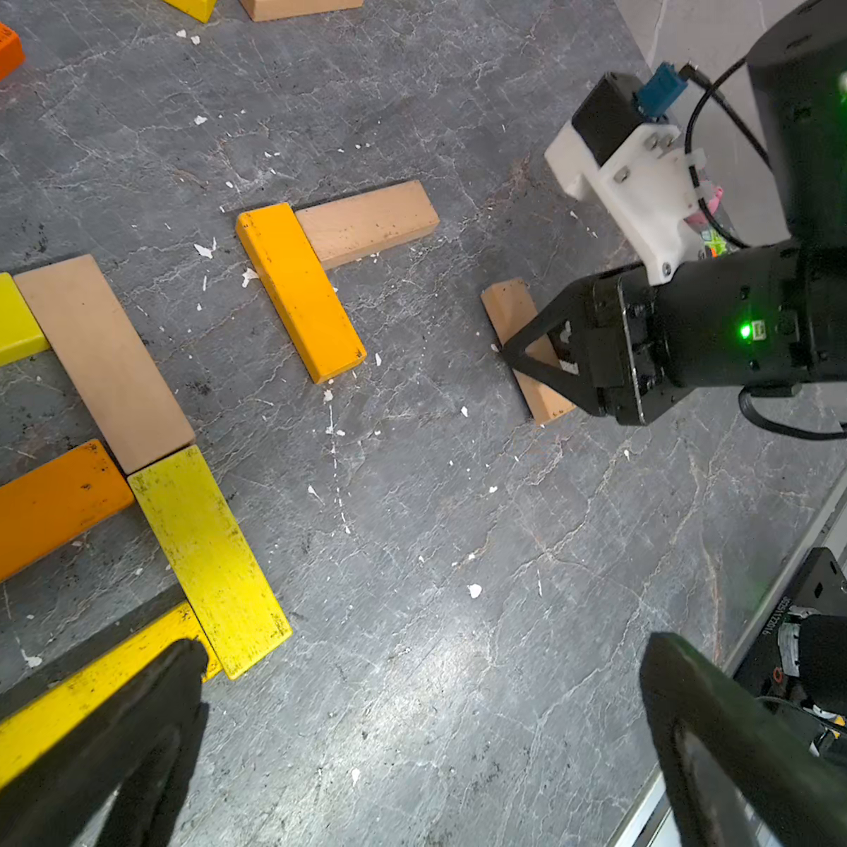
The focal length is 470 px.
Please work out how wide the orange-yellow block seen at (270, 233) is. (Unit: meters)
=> Maybe 0.031 m.
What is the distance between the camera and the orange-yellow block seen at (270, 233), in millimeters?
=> Estimated at 247 mm.
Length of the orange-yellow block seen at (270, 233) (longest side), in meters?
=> Somewhere around 0.090 m.
